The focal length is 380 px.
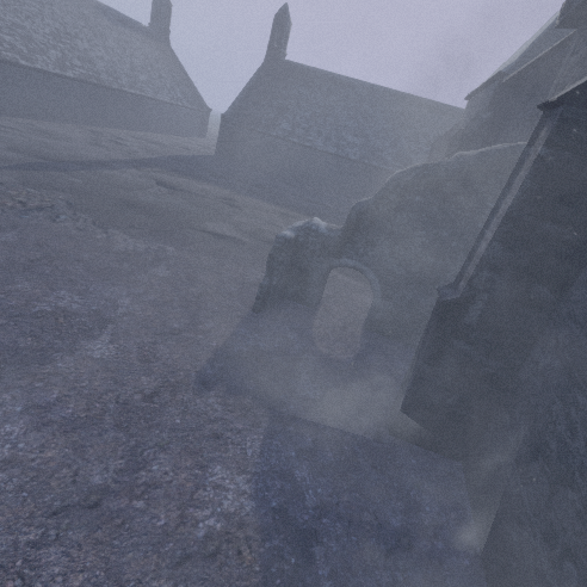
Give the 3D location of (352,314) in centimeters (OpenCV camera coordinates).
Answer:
(150, 53, 961)

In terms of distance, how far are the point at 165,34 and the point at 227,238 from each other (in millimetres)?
41012

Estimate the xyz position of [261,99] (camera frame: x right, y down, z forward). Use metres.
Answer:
(-2.67, -16.53, 32.68)

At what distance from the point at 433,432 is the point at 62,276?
730 centimetres

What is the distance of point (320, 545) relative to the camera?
12.9 ft

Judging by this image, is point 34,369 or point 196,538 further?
point 34,369

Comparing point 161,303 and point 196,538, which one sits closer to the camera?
point 196,538

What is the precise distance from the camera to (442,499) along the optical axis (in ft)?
16.1

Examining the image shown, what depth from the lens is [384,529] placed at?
14.1ft

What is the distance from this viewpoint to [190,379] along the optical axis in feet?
18.9

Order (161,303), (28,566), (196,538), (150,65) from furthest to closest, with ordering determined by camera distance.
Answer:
(150,65)
(161,303)
(196,538)
(28,566)

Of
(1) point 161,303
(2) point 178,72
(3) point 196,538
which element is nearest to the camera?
(3) point 196,538

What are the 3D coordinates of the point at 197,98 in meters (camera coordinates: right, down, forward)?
(-10.82, -22.04, 43.44)

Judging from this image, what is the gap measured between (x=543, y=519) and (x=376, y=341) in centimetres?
517

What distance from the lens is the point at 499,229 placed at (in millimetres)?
4485

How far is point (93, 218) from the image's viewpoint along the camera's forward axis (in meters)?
10.9

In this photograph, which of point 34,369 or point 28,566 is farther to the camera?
point 34,369

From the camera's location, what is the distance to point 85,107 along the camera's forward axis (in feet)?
92.4

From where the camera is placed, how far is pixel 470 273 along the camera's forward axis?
4.79m

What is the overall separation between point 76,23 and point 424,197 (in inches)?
1361

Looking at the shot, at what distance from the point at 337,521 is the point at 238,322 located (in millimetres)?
4304

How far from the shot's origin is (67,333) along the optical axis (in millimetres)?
6016

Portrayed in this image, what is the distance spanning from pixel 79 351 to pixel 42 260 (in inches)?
132
